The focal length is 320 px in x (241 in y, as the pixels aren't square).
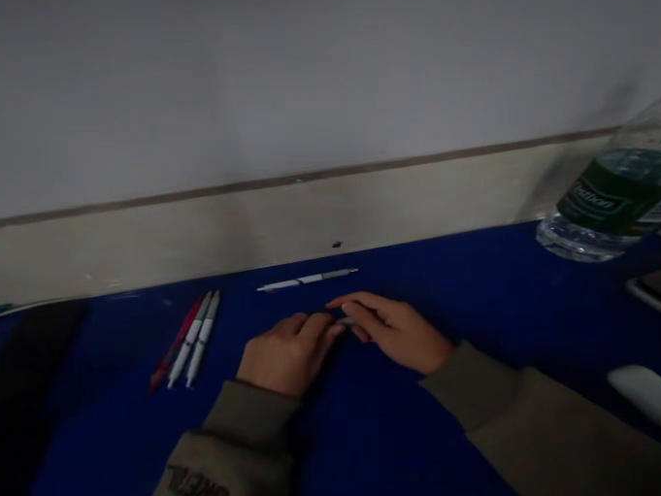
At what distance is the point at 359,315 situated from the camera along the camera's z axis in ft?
1.169

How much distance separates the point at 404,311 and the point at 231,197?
25.3 centimetres

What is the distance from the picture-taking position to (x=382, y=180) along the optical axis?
390mm

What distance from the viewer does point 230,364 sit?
380 millimetres

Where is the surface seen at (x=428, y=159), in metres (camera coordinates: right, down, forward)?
(0.120, -0.145, 0.379)

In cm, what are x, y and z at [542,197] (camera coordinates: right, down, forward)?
(32.3, -10.5, 49.3)

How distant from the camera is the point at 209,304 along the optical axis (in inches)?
17.16

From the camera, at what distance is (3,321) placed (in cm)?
44.0

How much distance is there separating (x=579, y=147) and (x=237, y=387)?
0.550 metres

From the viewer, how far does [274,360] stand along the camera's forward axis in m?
0.315

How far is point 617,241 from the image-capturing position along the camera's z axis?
46.2 centimetres

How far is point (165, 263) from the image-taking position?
0.426 meters

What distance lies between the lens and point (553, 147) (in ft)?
1.337

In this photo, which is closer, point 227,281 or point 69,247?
point 69,247

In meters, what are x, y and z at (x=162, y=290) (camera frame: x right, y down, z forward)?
(-0.243, 0.080, 0.461)

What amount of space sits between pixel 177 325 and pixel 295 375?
19.1 centimetres

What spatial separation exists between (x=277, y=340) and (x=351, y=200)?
23.1cm

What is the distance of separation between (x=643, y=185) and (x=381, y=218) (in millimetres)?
283

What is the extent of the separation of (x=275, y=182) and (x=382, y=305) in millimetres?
216
